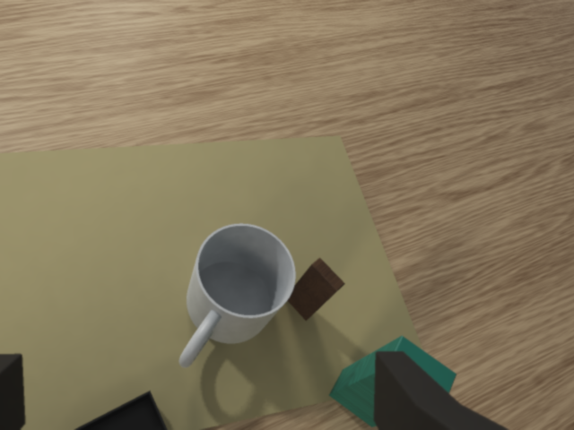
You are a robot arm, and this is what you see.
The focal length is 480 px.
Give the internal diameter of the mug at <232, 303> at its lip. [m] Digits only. 0.077
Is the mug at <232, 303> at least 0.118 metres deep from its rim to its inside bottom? no
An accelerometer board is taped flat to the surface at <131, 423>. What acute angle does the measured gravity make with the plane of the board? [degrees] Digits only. 90
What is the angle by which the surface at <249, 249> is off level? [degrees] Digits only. 90
